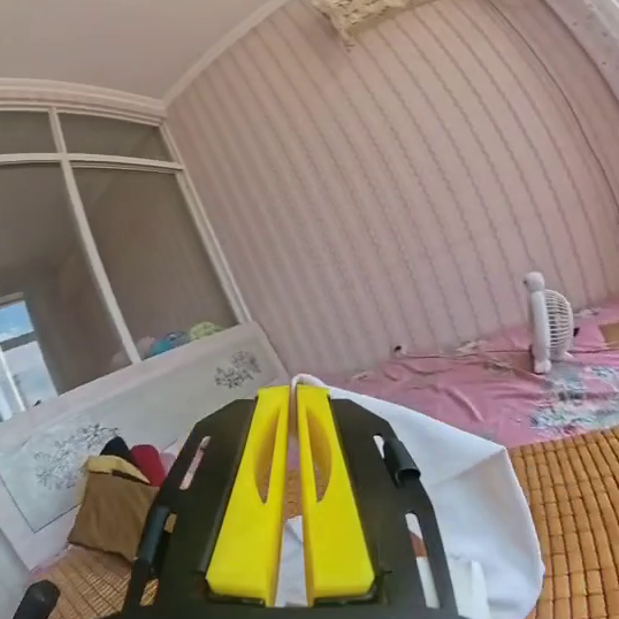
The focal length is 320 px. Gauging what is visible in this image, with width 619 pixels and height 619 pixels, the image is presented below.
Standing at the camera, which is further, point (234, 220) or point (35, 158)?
point (234, 220)

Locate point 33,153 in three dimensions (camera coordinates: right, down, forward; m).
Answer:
(-1.351, -0.905, 1.210)

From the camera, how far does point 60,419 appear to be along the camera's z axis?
94.1 centimetres

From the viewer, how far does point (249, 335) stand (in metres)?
1.975

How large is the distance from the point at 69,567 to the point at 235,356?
53.44 inches

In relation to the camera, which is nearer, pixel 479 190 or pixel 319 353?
pixel 479 190

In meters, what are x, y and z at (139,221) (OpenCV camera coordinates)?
(-0.982, -0.565, 1.755)

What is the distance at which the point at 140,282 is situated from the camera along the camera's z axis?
1.646m

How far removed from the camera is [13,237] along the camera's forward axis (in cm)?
109.2

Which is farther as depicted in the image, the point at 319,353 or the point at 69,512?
the point at 319,353

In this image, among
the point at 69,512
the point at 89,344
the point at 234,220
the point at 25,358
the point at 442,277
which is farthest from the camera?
the point at 234,220

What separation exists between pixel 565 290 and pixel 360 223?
42.92 inches

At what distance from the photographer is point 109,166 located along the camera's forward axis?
1647 mm

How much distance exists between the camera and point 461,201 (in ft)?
4.928

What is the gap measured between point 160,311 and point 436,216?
153.9 cm

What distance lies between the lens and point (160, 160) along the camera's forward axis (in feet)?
6.619

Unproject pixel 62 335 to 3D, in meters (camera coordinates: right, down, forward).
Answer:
(-1.106, 0.058, 1.196)

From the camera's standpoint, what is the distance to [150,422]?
1234mm

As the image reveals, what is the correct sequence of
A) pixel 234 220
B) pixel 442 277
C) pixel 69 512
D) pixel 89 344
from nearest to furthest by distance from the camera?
pixel 69 512
pixel 89 344
pixel 442 277
pixel 234 220

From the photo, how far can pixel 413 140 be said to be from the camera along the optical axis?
155.4 cm

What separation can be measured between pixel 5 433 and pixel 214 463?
50.34 inches

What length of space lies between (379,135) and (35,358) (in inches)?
77.15

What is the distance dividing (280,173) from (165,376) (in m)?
1.327
